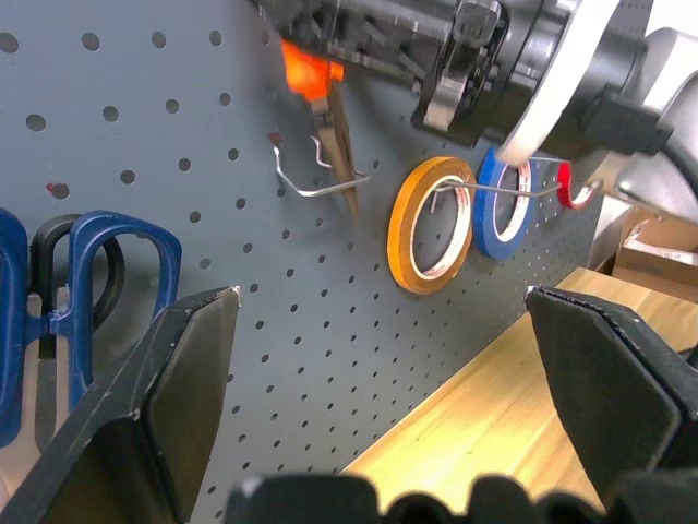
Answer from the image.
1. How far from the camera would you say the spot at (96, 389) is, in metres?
0.065 m
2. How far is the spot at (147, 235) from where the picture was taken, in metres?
0.147 m
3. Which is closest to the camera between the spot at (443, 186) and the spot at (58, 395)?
the spot at (58, 395)
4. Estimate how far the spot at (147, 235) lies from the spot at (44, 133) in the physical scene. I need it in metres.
0.052 m
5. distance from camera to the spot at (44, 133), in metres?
0.149 m
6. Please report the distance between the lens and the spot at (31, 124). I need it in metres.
0.146 m
